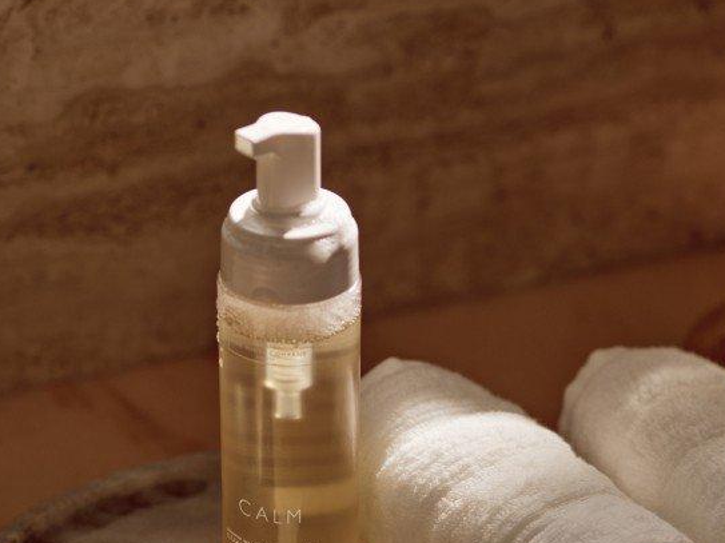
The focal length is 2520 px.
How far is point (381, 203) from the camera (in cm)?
112.6
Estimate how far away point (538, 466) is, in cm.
91.2
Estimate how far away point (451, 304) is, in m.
1.180
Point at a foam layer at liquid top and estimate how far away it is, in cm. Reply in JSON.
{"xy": [287, 316], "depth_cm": 87.8}
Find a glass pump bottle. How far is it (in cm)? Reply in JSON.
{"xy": [290, 388], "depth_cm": 89.4}
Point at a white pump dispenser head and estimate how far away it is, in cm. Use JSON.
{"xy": [287, 220], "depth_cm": 86.5}
